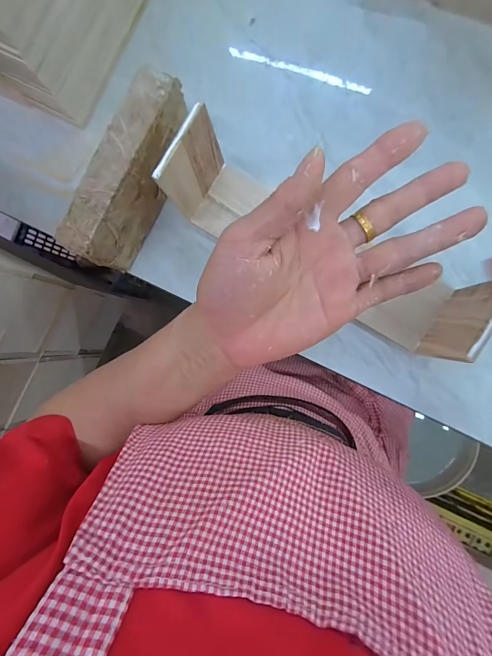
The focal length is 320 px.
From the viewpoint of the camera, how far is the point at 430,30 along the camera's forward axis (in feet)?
1.31

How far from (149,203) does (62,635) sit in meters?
0.40

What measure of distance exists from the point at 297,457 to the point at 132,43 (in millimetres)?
555

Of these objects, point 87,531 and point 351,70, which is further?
point 351,70

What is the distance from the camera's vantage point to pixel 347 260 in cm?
19.7

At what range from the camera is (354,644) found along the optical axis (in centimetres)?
14.8

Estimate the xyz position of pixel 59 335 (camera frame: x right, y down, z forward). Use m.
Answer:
(-0.306, 0.013, 0.529)

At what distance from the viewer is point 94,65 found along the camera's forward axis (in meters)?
0.42

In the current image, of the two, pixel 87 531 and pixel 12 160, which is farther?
pixel 12 160

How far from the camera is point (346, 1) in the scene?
1.368 feet

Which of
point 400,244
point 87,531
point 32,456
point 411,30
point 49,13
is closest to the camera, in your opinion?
point 87,531

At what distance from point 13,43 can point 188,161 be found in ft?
0.69

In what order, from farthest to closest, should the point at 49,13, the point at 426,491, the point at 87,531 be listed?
1. the point at 426,491
2. the point at 49,13
3. the point at 87,531

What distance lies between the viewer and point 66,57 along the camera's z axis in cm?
38.6

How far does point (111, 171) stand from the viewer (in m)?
0.34

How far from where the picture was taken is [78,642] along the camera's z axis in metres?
0.13

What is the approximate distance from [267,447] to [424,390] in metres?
0.26

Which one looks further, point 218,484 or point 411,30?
point 411,30

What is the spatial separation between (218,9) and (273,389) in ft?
1.68

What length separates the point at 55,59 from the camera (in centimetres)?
37.5

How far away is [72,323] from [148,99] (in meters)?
0.36

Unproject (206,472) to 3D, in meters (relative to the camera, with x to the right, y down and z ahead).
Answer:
(-0.024, 0.089, 0.199)

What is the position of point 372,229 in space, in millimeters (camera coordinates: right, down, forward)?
(77, -59, 196)
